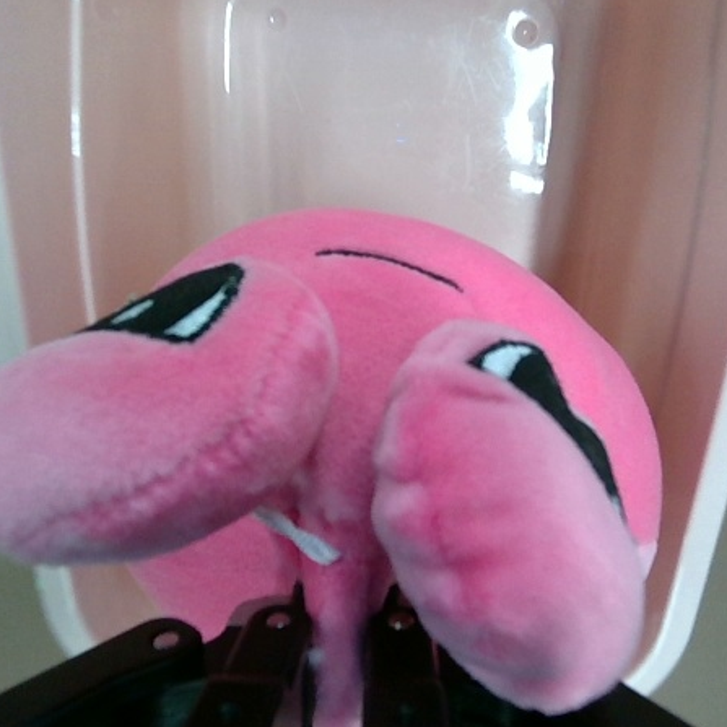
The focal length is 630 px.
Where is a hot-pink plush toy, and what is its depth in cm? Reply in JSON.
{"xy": [352, 405], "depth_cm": 12.0}
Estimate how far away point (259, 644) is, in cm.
11.1
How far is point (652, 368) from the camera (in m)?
0.247
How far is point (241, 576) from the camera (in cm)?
14.5
